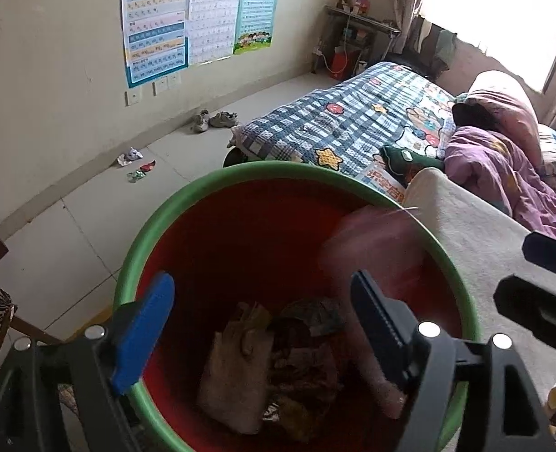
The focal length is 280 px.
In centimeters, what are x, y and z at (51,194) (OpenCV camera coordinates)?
(-111.2, -12.9, 103.8)

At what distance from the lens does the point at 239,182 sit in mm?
203

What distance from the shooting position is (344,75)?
238.1 cm

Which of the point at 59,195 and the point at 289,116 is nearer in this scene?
the point at 289,116

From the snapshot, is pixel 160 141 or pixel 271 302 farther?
pixel 160 141

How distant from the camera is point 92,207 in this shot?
3.638ft

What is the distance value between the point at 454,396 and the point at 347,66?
2.818 metres

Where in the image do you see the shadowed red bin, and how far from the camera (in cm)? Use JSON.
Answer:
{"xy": [246, 235], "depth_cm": 24.1}

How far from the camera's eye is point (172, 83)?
4.307ft

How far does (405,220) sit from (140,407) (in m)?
0.216

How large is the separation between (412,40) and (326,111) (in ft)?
6.242

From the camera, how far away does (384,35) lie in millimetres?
2006

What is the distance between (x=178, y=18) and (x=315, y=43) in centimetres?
158.2

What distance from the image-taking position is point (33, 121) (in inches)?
30.35

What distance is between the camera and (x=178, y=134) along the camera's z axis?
1.514 meters

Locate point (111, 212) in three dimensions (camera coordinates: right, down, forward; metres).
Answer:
(-0.756, -0.047, 1.116)

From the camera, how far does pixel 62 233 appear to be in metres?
0.990

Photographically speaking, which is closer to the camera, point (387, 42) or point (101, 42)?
point (101, 42)
